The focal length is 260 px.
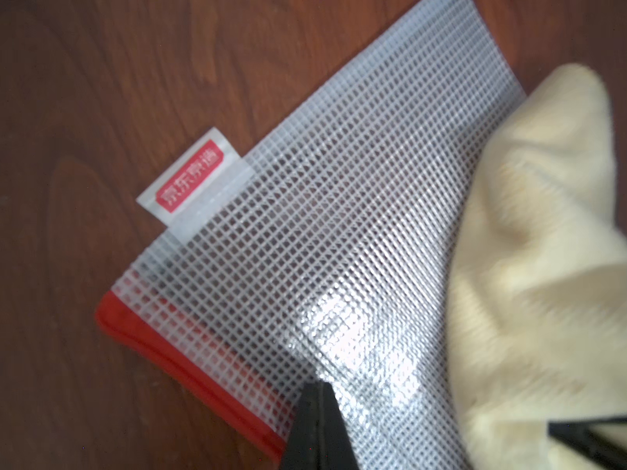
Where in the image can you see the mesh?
(336,227)

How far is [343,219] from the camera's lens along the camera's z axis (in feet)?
0.324

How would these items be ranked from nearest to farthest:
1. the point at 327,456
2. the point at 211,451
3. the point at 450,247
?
the point at 327,456 → the point at 211,451 → the point at 450,247

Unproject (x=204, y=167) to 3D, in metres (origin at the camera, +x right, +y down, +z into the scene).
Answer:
(-0.036, -0.021, 0.088)

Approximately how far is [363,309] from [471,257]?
0.048 m

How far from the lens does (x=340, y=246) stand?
0.324 feet

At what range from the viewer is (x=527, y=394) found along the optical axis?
9.4 centimetres

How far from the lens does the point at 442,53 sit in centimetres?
10.9

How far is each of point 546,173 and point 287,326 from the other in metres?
0.108

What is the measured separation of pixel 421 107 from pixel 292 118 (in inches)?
2.12

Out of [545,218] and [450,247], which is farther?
[450,247]

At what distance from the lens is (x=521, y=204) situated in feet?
0.307

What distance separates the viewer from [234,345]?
9.0 centimetres

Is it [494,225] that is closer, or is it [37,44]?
[37,44]

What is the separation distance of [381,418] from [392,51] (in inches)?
5.39

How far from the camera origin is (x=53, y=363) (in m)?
0.080

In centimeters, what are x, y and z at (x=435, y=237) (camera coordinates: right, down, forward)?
(5.1, 0.1, 10.8)

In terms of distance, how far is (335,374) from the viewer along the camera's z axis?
0.099m
